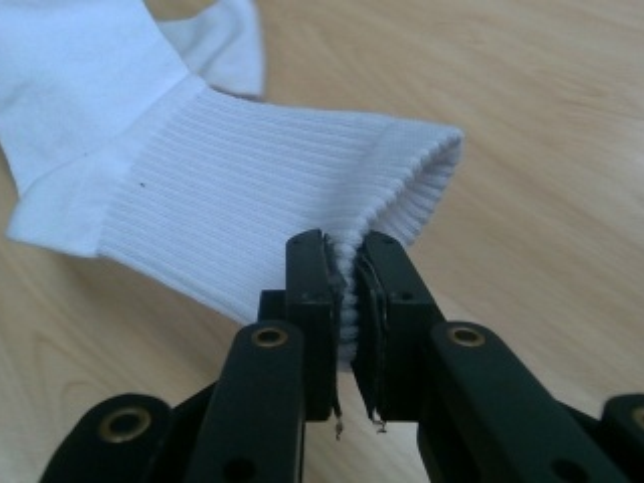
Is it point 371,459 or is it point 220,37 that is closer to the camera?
point 371,459

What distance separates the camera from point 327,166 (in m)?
0.119

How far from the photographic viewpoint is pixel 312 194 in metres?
0.115

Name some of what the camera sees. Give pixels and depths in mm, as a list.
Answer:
- ribbed cuff [278, 224]: 113 mm

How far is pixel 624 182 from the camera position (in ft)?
0.691

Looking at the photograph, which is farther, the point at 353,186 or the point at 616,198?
the point at 616,198

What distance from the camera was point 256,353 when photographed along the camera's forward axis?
6.5 centimetres

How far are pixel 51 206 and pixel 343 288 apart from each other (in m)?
0.129

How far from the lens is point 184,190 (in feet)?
0.456

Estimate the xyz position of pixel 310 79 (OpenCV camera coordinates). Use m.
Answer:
(-0.007, -0.096, 0.259)

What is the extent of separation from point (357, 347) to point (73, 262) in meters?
0.174

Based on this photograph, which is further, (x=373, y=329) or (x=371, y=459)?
(x=371, y=459)

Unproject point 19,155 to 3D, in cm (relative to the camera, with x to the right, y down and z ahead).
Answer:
(-12.5, -3.5, 17.3)

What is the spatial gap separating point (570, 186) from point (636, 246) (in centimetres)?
3.8

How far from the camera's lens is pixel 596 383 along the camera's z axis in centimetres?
16.8

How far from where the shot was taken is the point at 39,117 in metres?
0.175

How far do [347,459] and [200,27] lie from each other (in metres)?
0.252

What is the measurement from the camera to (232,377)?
0.060m
